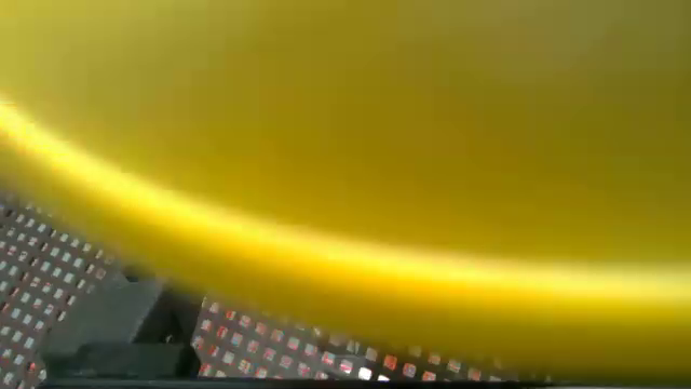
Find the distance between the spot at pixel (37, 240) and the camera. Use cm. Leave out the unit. 25.7
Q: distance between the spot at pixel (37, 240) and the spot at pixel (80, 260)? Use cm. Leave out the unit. 4.2
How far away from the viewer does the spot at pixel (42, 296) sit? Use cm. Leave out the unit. 24.0
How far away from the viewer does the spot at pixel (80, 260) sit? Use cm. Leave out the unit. 24.7
